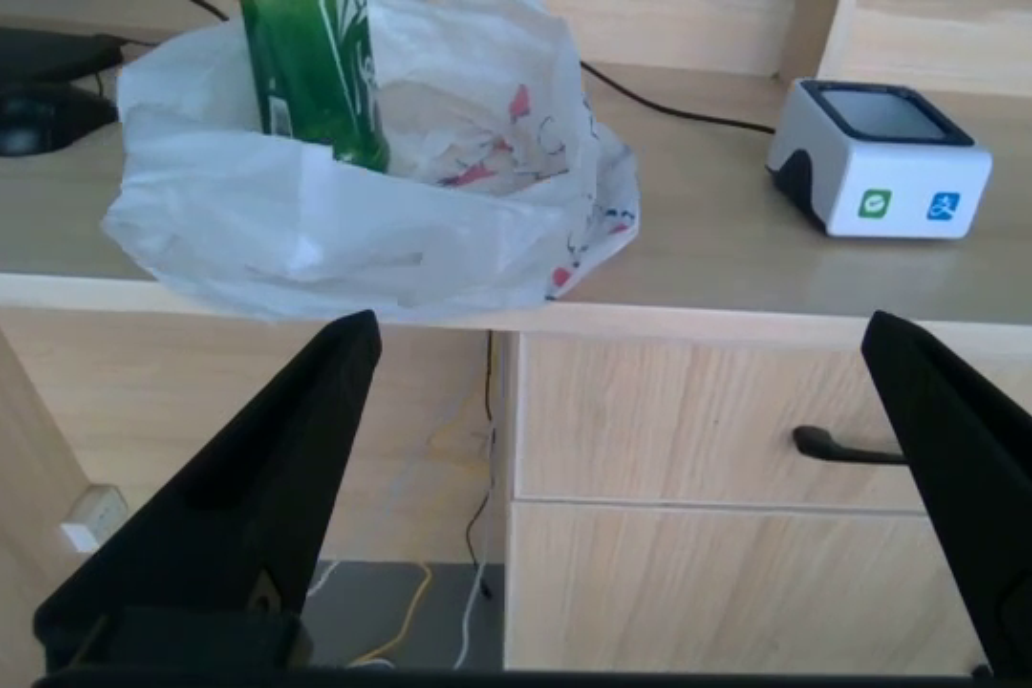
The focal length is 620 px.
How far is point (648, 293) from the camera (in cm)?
30.6
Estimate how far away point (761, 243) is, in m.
0.363
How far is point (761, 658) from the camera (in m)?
0.516
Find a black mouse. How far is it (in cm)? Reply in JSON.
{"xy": [35, 117], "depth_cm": 38.9}
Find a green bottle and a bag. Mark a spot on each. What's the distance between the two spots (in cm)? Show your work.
Green bottle: at (310, 48), depth ≈ 29.8 cm
Bag: at (278, 232), depth ≈ 18.0 cm
Gap across the image ≈ 12.0 cm
Depth gap = 29.8 - 18.0 = 11.8 cm
Straight-line distance = √(gap across the image² + depth gap²) = √(12.0² + 11.8²) = 16.8 cm
